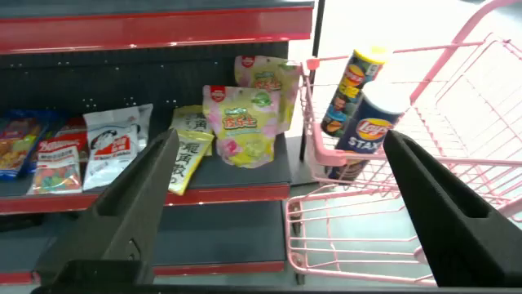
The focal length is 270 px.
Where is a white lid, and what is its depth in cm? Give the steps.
Pixel: (390, 102)
Edges: (366, 83), (403, 111)
Apparent span = sqrt((403 - 366)^2 + (111 - 83)^2) = 46 px
Real span: about 6.7 cm
Depth = focal length * real span / apparent span = 270 * 6.7 / 46 = 39.3 cm
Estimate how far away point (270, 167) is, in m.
0.685
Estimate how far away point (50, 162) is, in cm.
67.1
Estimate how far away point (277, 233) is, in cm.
97.0
